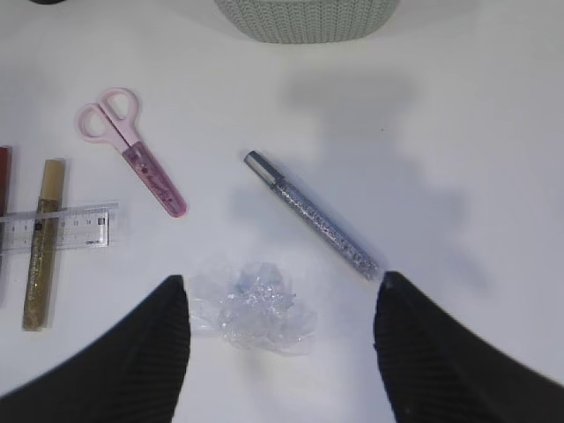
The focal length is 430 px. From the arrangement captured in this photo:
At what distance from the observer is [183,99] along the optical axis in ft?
1.161

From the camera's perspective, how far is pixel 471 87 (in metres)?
0.329

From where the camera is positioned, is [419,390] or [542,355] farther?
[542,355]

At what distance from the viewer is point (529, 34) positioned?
332mm

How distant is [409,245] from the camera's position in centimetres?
31.1

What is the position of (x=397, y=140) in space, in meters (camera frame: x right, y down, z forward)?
(0.086, -0.041, 0.327)

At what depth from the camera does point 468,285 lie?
0.301m

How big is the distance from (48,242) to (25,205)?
1.72 inches

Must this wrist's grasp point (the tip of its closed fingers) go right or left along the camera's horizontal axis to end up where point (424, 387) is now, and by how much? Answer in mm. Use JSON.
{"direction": "right", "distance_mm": 29}

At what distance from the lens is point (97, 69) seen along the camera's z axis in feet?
1.208

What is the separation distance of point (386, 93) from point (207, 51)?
0.150 meters

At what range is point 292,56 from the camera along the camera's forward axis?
0.350m

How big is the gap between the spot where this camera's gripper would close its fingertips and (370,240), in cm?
20.4

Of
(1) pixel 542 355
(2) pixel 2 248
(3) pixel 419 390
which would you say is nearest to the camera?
(3) pixel 419 390

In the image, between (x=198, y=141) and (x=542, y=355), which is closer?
(x=542, y=355)

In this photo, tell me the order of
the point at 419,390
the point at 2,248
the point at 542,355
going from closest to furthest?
the point at 419,390 → the point at 542,355 → the point at 2,248

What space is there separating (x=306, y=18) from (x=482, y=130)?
0.152 metres

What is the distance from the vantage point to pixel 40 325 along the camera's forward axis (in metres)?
0.323

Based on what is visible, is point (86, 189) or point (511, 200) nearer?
point (511, 200)

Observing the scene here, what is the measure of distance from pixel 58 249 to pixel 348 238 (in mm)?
223

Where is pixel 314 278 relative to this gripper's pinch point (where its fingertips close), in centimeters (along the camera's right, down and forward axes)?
(2.3, 3.5, 19.3)

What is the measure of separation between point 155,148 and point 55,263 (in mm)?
117

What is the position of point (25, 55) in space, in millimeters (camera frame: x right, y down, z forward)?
(-224, -121, 379)

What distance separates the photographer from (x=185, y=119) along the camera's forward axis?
1.149 feet

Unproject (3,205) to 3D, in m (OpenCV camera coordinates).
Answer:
(-0.223, 0.008, 0.348)

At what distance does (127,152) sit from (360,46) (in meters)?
0.203

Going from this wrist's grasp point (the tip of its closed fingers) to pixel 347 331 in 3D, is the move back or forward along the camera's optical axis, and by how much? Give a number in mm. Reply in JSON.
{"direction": "forward", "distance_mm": 183}
